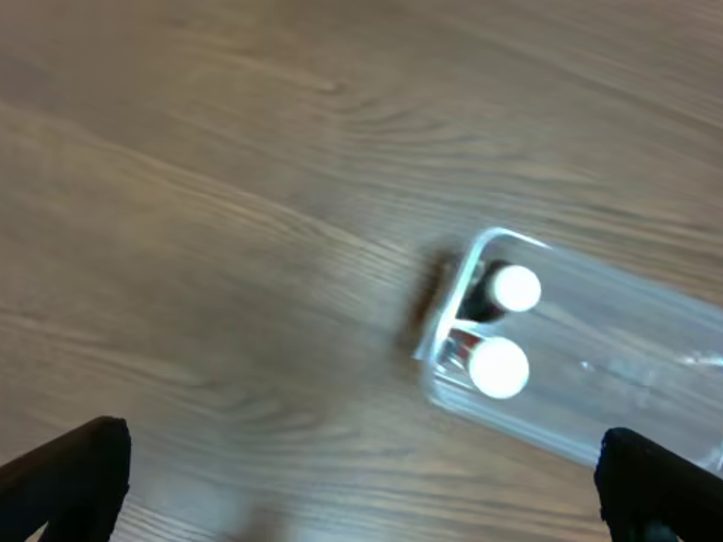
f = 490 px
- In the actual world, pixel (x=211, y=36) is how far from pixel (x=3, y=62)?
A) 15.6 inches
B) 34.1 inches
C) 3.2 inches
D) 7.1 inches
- D) 7.1 inches
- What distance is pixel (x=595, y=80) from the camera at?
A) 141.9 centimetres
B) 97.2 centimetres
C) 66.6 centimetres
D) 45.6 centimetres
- D) 45.6 centimetres
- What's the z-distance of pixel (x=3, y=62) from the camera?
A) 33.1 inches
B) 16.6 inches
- B) 16.6 inches
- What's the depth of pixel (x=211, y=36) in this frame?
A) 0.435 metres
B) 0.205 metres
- A) 0.435 metres
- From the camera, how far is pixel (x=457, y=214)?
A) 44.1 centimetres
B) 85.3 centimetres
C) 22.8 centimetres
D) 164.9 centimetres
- A) 44.1 centimetres
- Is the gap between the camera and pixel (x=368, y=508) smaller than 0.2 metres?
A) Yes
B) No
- B) No
